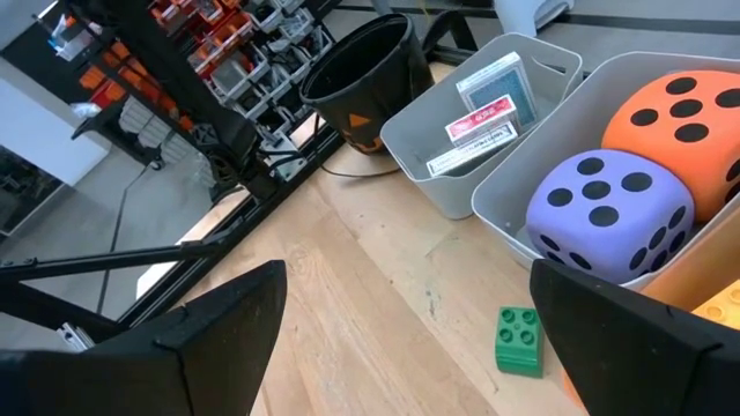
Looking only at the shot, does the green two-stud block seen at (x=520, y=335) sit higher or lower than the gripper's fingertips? Lower.
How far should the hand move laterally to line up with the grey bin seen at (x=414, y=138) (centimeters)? Right by 4.1 centimeters.
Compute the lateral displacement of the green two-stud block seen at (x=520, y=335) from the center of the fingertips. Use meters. Right by 0.103 meters.
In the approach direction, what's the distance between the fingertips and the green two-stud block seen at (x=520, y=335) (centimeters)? 13.7 centimeters.
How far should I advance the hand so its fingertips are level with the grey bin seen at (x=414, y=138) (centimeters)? 37.0 centimeters.
